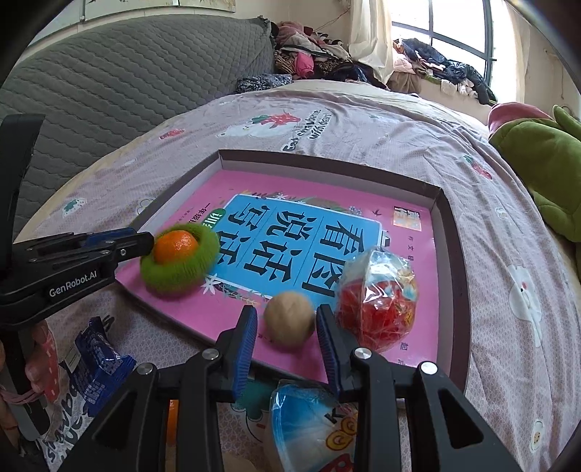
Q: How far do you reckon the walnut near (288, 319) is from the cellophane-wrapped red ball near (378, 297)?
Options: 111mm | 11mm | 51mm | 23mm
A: 51mm
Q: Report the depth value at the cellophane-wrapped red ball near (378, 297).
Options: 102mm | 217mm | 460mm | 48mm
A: 102mm
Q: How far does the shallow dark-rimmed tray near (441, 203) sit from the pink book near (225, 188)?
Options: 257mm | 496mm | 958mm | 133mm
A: 257mm
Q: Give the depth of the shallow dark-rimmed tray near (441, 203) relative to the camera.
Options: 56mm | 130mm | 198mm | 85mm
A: 198mm
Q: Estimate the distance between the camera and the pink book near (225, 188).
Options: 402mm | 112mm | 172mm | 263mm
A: 263mm
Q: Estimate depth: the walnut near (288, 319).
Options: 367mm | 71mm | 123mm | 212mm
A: 123mm
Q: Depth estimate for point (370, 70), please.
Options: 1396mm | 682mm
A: 1396mm
